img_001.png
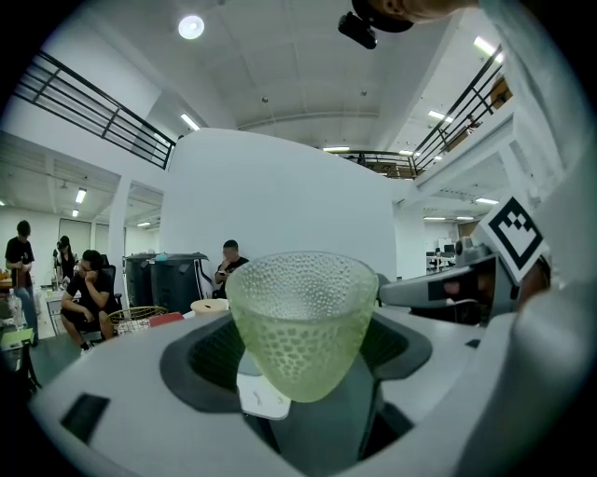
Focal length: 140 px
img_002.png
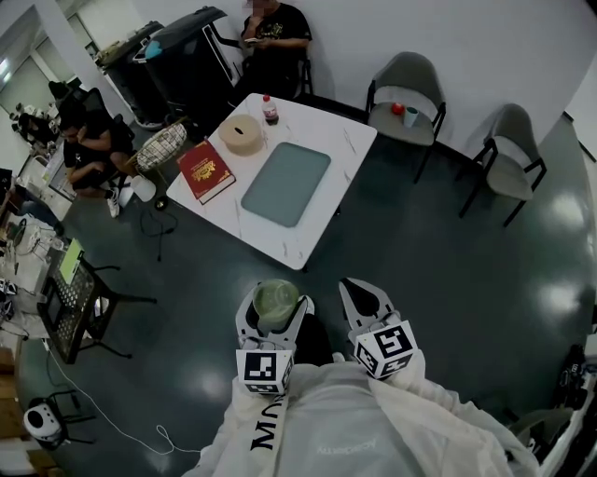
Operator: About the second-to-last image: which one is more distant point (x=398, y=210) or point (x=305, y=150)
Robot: Point (x=398, y=210)
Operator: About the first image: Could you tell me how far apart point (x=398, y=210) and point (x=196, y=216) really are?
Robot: 5.25 metres
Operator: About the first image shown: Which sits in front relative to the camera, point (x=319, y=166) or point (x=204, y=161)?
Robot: Point (x=319, y=166)
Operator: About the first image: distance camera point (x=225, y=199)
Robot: 1.89 metres
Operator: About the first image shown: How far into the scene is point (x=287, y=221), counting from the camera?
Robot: 1.75 metres
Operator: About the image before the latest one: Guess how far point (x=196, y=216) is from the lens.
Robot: 1.95 metres
